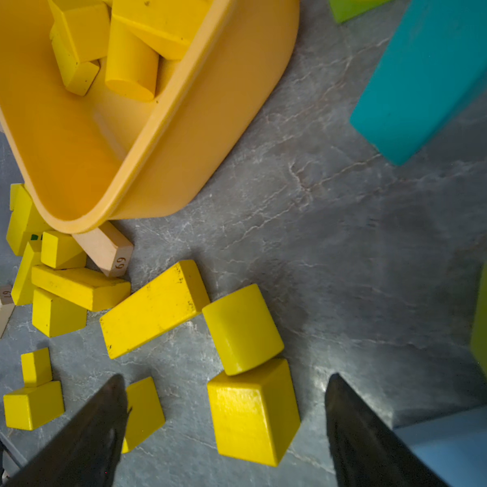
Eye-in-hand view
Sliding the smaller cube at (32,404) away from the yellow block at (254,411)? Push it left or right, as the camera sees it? left
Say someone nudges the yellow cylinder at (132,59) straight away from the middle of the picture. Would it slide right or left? left
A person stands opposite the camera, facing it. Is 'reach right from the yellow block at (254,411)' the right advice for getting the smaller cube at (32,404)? yes
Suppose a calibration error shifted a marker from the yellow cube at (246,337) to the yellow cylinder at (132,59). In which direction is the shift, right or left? left
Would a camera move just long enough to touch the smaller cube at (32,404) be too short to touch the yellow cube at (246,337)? no
